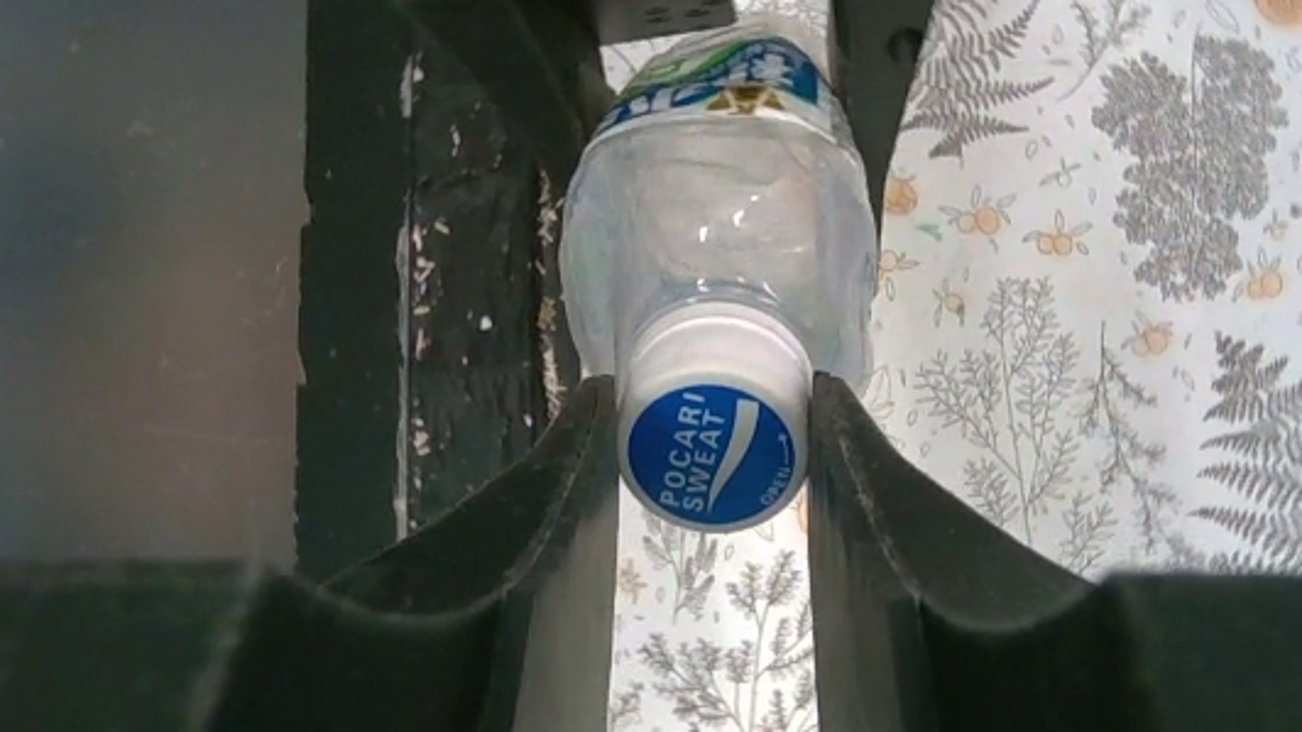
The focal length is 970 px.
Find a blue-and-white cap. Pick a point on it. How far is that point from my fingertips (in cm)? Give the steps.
Where the fingertips would meet: at (721, 396), depth ≈ 14.9 cm
Blue-and-white cap: at (715, 383), depth ≈ 13.3 cm
Forward = object depth - fingertip depth = 13.3 - 14.9 = -1.6 cm
Right of the fingertips ≈ -0.1 cm
Down from the fingertips ≈ -0.4 cm
Distance = √(forward² + right² + down²) = √((-1.6)² + (-0.1)² + (-0.4)²) = 1.7 cm
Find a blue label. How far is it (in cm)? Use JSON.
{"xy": [710, 451], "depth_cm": 13.7}
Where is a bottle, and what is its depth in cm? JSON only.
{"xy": [720, 231], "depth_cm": 16.9}
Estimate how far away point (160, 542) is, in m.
0.467
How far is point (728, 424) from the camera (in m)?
0.135
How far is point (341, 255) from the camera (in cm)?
48.2
